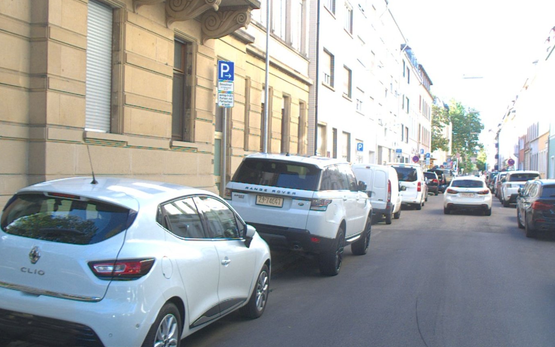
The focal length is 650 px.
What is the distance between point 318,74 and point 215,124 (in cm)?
1165

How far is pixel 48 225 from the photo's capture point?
478 centimetres

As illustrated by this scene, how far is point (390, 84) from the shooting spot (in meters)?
53.0

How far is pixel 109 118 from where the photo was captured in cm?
1108

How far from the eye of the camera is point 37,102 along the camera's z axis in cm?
917

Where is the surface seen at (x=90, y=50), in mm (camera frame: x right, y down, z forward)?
(-3012, -1896, 10527)

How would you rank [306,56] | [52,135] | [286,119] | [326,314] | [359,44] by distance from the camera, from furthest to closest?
[359,44], [306,56], [286,119], [52,135], [326,314]

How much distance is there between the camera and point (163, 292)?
480 cm

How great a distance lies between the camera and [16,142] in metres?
8.97

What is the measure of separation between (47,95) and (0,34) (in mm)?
989

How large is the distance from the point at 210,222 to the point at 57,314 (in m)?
1.77

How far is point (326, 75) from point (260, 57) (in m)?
9.59

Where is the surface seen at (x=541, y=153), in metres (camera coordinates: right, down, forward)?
(23.22, -1.64, 58.02)

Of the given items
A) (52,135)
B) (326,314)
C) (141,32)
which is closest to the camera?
(326,314)

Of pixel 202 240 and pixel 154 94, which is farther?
pixel 154 94

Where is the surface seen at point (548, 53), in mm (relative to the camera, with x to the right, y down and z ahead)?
(20199, -8526, 49343)

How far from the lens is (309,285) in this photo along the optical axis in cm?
959

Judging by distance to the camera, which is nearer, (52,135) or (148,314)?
(148,314)

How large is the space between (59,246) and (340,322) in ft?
11.7

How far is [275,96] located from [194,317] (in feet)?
55.6

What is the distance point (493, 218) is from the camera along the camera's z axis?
23.3 m

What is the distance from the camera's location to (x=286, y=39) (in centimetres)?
2394

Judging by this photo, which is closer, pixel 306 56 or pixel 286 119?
pixel 286 119
